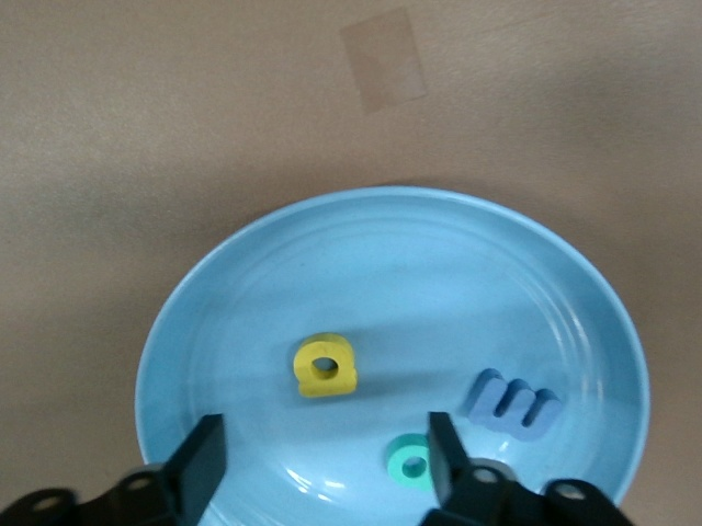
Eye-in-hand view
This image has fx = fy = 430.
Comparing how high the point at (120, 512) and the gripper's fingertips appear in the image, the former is lower.
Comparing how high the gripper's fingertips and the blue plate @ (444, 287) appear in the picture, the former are lower.
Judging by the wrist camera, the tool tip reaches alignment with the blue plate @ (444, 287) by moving up.
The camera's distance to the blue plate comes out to 16.7 centimeters.
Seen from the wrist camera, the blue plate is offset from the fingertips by 4.6 centimeters to the right.
